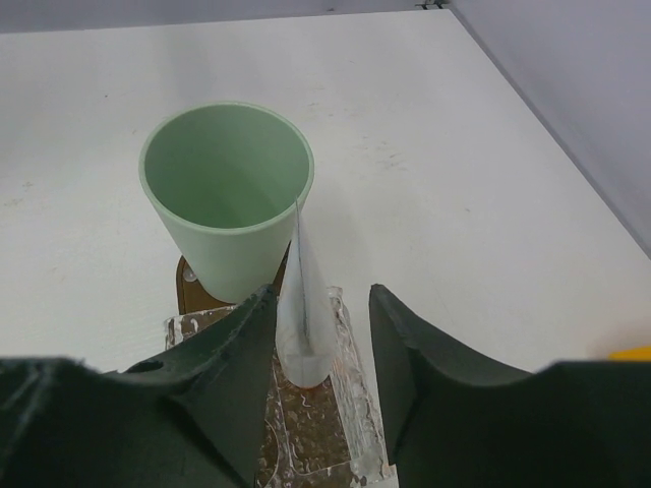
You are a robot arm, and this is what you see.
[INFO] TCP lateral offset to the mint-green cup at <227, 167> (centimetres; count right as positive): -6.4
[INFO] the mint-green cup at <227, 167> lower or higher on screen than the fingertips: higher
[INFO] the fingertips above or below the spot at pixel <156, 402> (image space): above
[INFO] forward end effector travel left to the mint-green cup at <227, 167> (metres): 0.122
